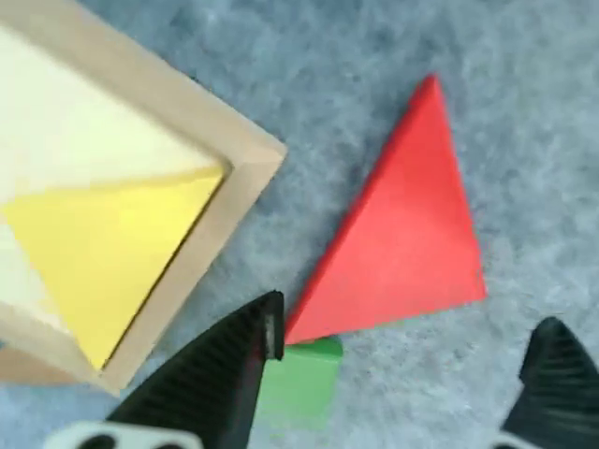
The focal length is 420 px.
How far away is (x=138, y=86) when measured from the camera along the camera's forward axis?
10.6 cm

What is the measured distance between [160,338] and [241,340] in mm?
71

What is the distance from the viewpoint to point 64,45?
0.102 meters

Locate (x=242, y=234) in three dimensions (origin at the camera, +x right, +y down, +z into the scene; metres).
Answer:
(-0.021, 0.003, 0.134)

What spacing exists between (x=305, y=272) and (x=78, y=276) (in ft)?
0.239

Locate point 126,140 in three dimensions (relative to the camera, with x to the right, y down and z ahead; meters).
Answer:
(-0.051, -0.024, 0.118)

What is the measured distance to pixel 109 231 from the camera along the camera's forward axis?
127 millimetres

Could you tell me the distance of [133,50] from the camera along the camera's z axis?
10.4 cm

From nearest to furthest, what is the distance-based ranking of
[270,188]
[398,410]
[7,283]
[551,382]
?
[551,382] → [270,188] → [7,283] → [398,410]

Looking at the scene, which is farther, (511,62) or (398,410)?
(398,410)

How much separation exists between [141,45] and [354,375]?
13.1 cm

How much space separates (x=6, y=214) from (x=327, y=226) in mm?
96

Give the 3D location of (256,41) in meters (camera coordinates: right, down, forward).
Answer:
(-0.013, -0.046, 0.105)

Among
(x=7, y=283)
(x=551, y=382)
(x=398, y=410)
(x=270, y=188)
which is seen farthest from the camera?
(x=398, y=410)

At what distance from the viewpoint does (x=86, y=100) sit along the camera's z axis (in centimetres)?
11.4

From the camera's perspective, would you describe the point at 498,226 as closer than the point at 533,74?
No

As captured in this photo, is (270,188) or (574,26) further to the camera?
(270,188)

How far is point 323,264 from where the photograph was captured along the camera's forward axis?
5.21 inches

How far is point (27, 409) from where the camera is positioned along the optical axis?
0.618 ft

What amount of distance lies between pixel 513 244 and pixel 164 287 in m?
0.110

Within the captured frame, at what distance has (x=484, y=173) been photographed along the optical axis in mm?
117

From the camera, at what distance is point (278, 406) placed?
0.533 ft

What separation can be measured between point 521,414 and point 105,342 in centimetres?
13.2
